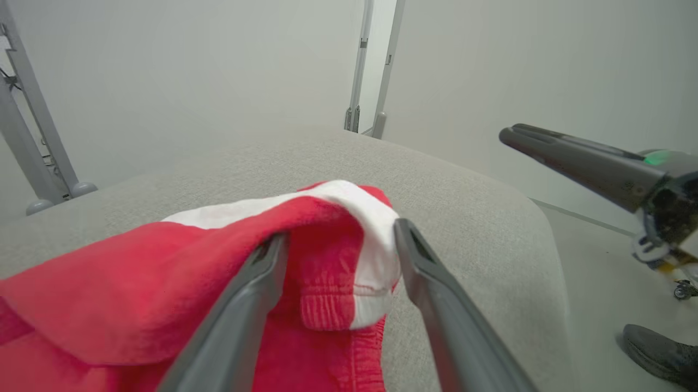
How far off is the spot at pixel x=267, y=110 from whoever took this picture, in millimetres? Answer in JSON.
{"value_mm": 814}

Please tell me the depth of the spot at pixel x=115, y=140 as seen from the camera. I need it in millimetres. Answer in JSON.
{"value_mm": 513}

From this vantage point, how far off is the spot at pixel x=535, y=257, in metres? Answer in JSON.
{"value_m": 0.293}

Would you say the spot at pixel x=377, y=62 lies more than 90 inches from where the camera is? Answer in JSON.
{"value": false}

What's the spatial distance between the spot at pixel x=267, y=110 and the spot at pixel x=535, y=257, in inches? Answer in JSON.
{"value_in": 30.6}

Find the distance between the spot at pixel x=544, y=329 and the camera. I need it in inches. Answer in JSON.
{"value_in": 8.6}

